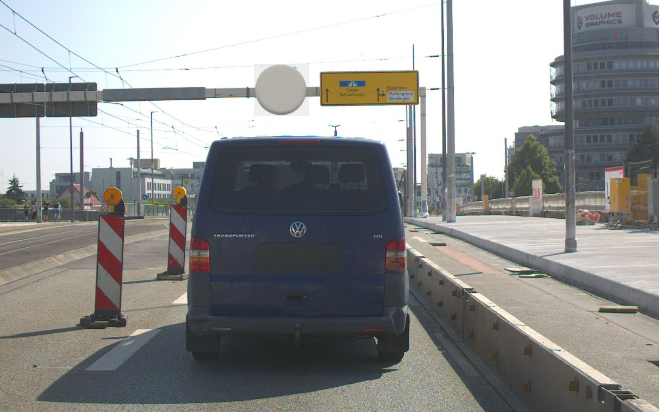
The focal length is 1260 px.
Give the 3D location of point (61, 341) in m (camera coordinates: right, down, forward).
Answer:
(-2.59, 1.30, 12.20)

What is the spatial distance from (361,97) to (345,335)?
64.7 metres

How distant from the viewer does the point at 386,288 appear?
32.4 ft

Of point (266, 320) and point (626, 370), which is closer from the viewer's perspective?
point (266, 320)

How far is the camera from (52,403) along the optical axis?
8.82 metres

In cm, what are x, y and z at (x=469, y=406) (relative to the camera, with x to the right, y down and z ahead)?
(98, 140, 886)

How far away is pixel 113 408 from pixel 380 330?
2243 millimetres

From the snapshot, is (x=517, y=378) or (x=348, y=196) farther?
(x=348, y=196)

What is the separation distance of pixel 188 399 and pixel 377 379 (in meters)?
1.71

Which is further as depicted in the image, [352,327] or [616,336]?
[616,336]

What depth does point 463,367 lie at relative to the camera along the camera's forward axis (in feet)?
35.1

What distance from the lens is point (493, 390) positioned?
374 inches

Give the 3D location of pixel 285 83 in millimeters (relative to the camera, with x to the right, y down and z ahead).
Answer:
(-2566, -7151, 74161)

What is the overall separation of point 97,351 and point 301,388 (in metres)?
2.83

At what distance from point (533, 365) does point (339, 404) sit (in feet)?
4.56

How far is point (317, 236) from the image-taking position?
32.3ft

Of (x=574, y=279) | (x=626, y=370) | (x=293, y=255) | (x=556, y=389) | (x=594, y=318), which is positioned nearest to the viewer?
(x=556, y=389)

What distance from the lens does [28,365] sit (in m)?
10.6

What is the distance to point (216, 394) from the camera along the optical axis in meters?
9.15

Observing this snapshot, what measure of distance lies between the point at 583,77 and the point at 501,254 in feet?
19.5

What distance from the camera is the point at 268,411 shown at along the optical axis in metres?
8.56

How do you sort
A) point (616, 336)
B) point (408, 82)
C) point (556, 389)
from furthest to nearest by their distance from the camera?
point (408, 82) → point (616, 336) → point (556, 389)

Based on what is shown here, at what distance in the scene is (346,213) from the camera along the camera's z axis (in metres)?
9.87
